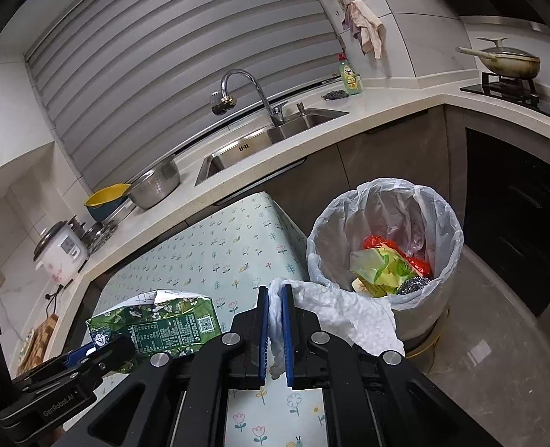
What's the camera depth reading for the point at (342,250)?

About 44.7 centimeters.

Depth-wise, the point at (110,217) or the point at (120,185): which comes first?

The point at (110,217).

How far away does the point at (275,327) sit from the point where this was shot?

About 9.9 centimeters.

